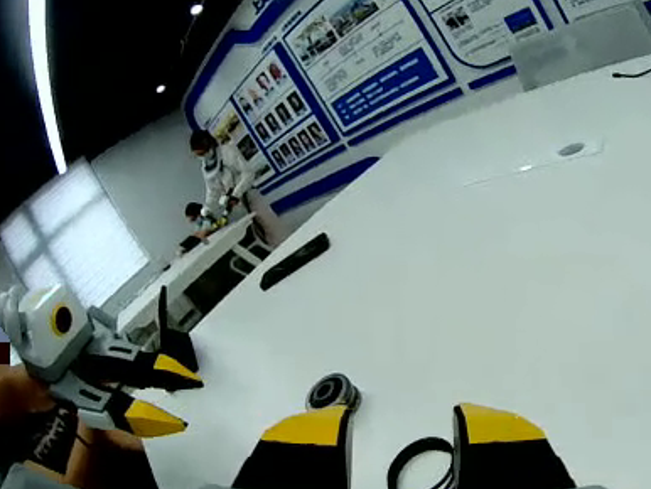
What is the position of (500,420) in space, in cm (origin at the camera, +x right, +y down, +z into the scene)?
(4.7, 5.1, 8.3)

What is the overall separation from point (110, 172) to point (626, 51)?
4884 millimetres

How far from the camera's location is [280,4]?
249.2cm

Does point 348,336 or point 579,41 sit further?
point 579,41

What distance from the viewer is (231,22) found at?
116.24 inches

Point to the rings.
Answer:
(424, 474)

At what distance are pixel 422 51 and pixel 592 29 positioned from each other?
1.595 metres

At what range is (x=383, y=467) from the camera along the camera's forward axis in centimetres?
19.0

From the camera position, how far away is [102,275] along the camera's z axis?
144.78 inches

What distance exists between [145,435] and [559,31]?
118.3cm

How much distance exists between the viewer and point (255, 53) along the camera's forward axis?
9.866 feet

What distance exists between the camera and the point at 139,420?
0.224 m

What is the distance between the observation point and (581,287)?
0.672ft

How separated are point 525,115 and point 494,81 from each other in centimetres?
157.8

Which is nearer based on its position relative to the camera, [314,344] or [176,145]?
[314,344]

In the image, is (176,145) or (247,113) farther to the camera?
(176,145)

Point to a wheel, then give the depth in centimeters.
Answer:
(329, 393), 26.0 centimeters

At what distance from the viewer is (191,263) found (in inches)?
83.17

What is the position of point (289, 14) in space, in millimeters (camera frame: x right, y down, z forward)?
(-397, -1878, 2512)
